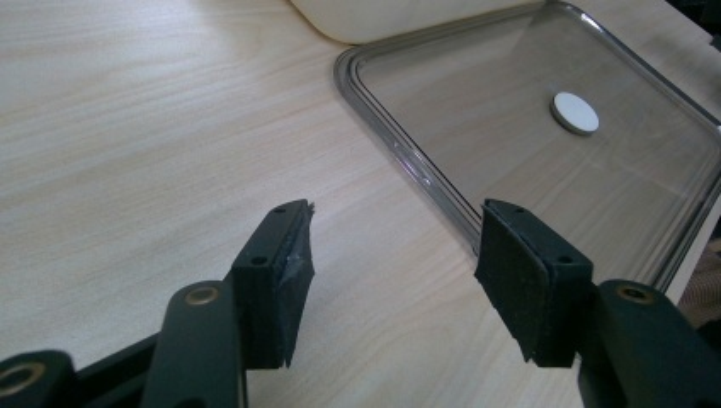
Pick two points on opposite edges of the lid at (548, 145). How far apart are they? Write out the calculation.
Physical size ≈ 21.8 cm
Endpoints: (412, 34), (681, 255)
Apparent size = √((681 − 412)² + (255 − 34)²) = 348 px
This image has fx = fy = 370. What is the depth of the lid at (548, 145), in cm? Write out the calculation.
Depth = focal length × physical size ÷ apparent size = 370 × 21.8 ÷ 348 = 23.2 cm
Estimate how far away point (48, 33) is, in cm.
15.9
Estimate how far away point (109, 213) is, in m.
0.13
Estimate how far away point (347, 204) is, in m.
0.17
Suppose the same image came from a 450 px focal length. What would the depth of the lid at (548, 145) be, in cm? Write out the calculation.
Depth = focal length × physical size ÷ apparent size = 450 × 21.8 ÷ 348 = 28.2 cm
